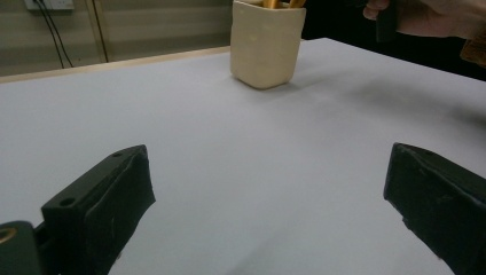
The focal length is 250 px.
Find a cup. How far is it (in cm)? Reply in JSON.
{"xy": [266, 44], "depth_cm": 32.2}
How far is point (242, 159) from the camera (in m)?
0.23
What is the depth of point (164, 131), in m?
0.26
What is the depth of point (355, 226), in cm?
18.3
